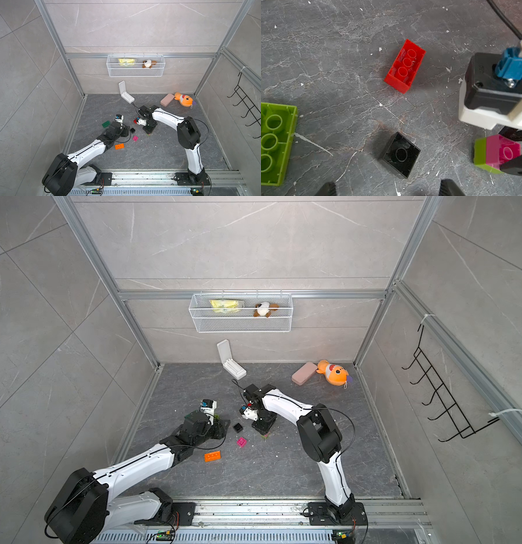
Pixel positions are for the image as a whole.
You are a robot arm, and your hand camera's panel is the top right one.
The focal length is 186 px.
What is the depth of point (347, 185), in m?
0.18
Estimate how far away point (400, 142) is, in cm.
20.0
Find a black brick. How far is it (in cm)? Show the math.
Position in the image: (400, 154)
Opposite edges: (386, 143), (413, 166)
Size in pixels = √((413 − 386)² + (166 − 143)²) = 35 px
True size ≈ 3.5 cm
Depth = focal length × true size / size in pixels = 186 × 3.5 / 35 = 18.6 cm
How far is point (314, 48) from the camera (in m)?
0.23
